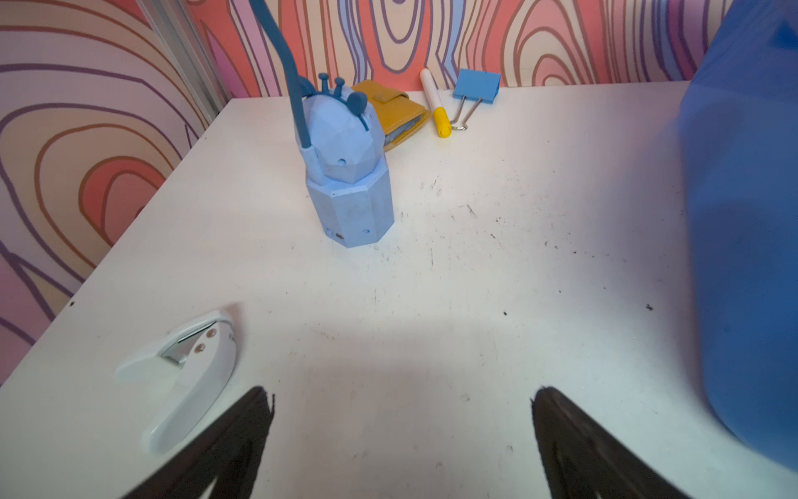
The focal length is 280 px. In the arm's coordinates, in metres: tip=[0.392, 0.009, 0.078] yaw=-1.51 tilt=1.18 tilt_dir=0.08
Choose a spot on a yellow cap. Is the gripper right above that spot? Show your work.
Yellow cap: at (442, 124)
Spot straight below the gripper: (408, 438)
Offset right in the picture ≈ 0.045 m
Offset up in the picture ≈ 0.262 m
Picture right, in the arm's axes = (cos(yaw), sin(yaw)) = (cos(-1.51), sin(-1.51)) = (0.061, -0.998)
Picture up, in the arm's axes = (-sin(yaw), cos(yaw)) = (0.998, 0.061)
Move = offset right × picture right + offset up × picture up = 0.045 × (0.061, -0.998) + 0.262 × (0.998, 0.061) = (0.264, -0.029) m
Goal = tip + move = (0.392, 0.009) + (0.264, -0.029) = (0.656, -0.020) m
Length of the move = √(0.264² + (-0.029)²) = 0.266 m
Lined up (within 0.02 m)? 0.266 ≥ 0.02, so no
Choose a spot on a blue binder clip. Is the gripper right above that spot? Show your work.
Blue binder clip: at (477, 86)
Spot straight below the gripper: (408, 438)
Offset right in the picture ≈ 0.094 m
Offset up in the picture ≈ 0.333 m
Picture right, in the arm's axes = (cos(yaw), sin(yaw)) = (cos(-1.51), sin(-1.51)) = (0.061, -0.998)
Picture up, in the arm's axes = (-sin(yaw), cos(yaw)) = (0.998, 0.061)
Move = offset right × picture right + offset up × picture up = 0.094 × (0.061, -0.998) + 0.333 × (0.998, 0.061) = (0.338, -0.073) m
Goal = tip + move = (0.392, 0.009) + (0.338, -0.073) = (0.730, -0.064) m
Length of the move = √(0.338² + (-0.073)²) = 0.346 m
Lined up (within 0.02 m)? 0.346 ≥ 0.02, so no
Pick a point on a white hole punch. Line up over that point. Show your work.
White hole punch: at (186, 376)
Spot straight below the gripper: (408, 438)
Offset right in the picture ≈ -0.117 m
Offset up in the picture ≈ 0.025 m
Picture right, in the arm's axes = (cos(yaw), sin(yaw)) = (cos(-1.51), sin(-1.51)) = (0.061, -0.998)
Picture up, in the arm's axes = (-sin(yaw), cos(yaw)) = (0.998, 0.061)
Move = offset right × picture right + offset up × picture up = -0.117 × (0.061, -0.998) + 0.025 × (0.998, 0.061) = (0.018, 0.118) m
Goal = tip + move = (0.392, 0.009) + (0.018, 0.118) = (0.410, 0.127) m
Length of the move = √(0.018² + 0.118²) = 0.119 m
Lined up before the move (within 0.02 m)? 0.119 ≥ 0.02, so no
